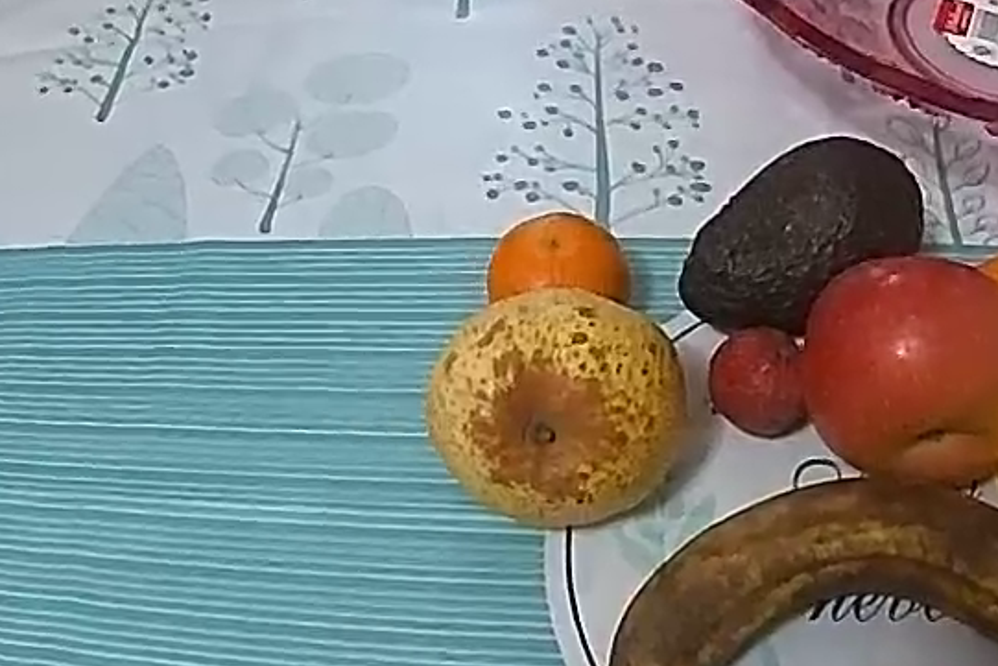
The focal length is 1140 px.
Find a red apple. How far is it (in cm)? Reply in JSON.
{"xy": [917, 362], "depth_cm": 29.3}
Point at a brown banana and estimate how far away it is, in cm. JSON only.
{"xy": [842, 534], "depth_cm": 29.3}
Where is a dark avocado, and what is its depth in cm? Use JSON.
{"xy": [801, 227], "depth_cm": 33.3}
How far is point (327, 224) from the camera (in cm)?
41.4
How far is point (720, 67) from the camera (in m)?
0.445
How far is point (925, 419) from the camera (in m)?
0.296
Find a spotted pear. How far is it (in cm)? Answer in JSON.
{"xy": [558, 403], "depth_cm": 29.9}
